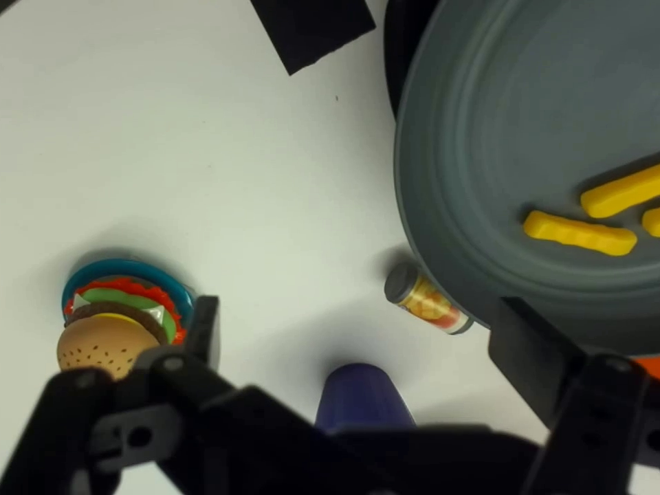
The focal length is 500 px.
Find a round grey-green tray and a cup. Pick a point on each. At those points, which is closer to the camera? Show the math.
Round grey-green tray: pixel (535, 103), depth ≈ 23.1 cm
Cup: pixel (364, 396), depth ≈ 32.8 cm
Compare the depths: 23.1 < 32.8
Answer: round grey-green tray
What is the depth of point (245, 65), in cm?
26.9
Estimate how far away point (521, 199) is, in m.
0.26
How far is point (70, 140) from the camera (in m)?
0.30
